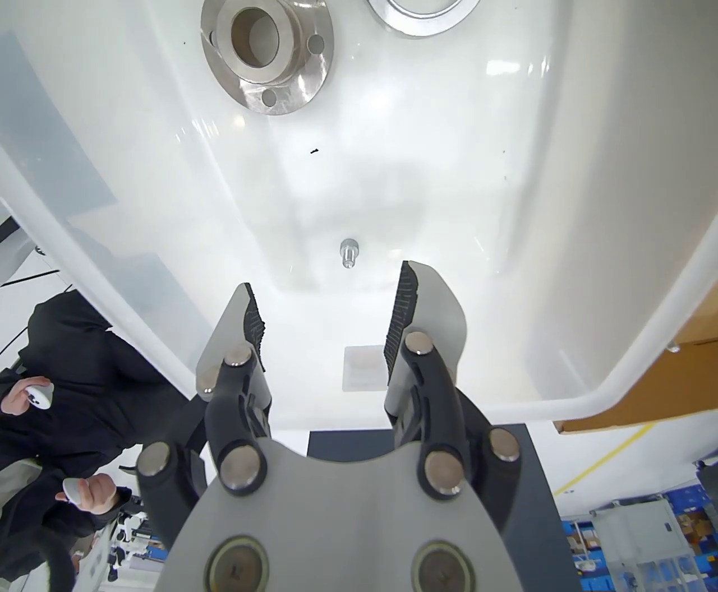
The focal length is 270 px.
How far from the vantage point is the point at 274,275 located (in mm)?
206

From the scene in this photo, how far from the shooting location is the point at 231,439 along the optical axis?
64 mm

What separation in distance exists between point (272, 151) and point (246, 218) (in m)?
0.048

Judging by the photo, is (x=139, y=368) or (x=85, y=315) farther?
(x=139, y=368)

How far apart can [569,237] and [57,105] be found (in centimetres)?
30.8

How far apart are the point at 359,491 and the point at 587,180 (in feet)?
0.620

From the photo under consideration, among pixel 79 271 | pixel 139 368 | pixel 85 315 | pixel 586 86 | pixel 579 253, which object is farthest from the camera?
pixel 139 368

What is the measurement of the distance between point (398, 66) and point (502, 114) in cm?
5.6

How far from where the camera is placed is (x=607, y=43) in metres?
0.100

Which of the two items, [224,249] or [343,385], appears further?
[224,249]

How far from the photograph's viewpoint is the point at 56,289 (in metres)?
1.270

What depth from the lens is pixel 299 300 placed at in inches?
8.73

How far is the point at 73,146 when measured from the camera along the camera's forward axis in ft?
0.484

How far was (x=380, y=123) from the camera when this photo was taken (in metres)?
0.132

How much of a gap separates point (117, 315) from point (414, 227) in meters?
0.154

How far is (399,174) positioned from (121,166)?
0.534 ft

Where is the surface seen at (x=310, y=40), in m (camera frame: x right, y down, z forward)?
(-0.013, -0.103, 0.106)

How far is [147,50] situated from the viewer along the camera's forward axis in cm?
11.7

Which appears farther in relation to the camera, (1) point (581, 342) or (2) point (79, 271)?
(1) point (581, 342)

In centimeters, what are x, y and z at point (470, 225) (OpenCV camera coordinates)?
(8.0, -4.0, 16.6)

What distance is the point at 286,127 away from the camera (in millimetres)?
137

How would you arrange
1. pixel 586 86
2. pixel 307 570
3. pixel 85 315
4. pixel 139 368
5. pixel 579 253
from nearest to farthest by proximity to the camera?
1. pixel 307 570
2. pixel 586 86
3. pixel 579 253
4. pixel 85 315
5. pixel 139 368

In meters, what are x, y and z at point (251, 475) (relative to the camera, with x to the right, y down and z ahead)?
(-0.019, 0.039, 0.055)
